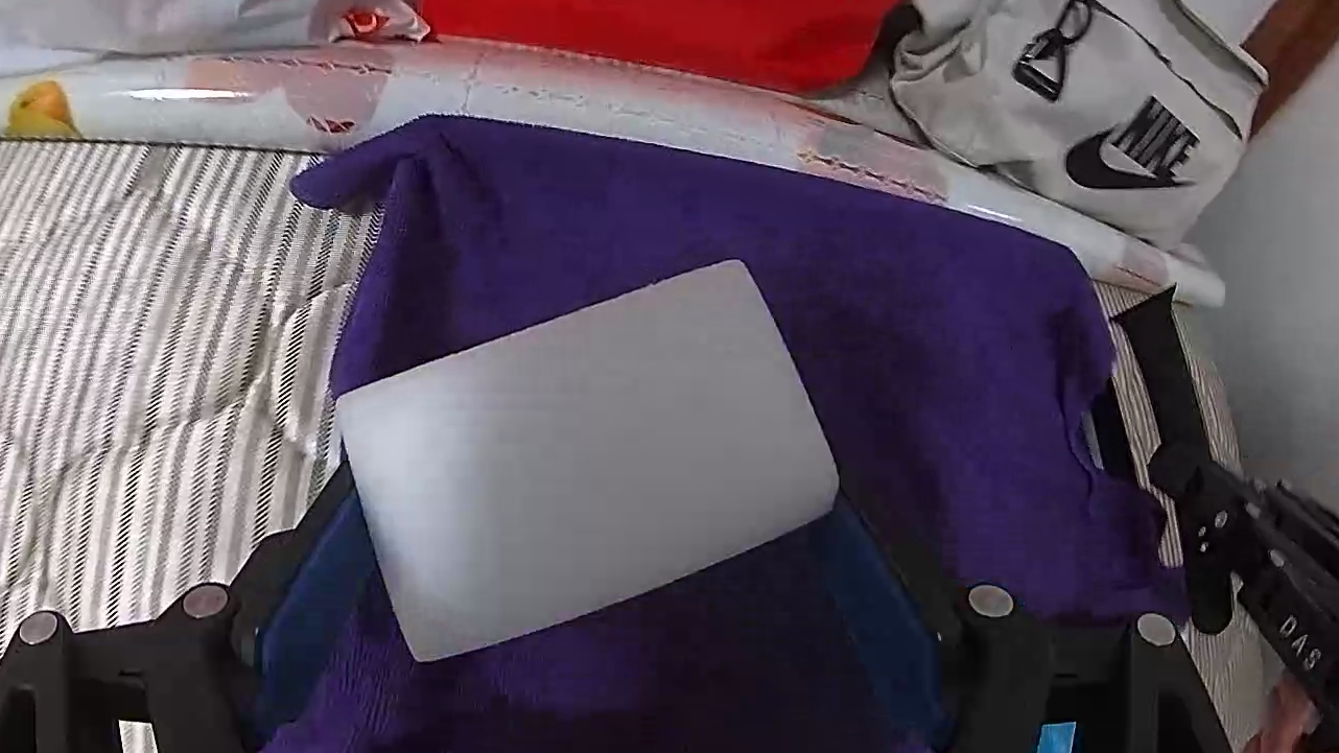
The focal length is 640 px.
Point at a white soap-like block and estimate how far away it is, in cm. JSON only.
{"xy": [587, 453], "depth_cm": 10.3}
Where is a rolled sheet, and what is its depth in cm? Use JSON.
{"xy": [190, 97], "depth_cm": 20.1}
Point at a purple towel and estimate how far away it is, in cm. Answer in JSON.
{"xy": [921, 349], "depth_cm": 25.5}
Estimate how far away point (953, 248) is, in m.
0.26
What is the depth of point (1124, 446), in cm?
22.8
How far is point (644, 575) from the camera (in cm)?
9.9
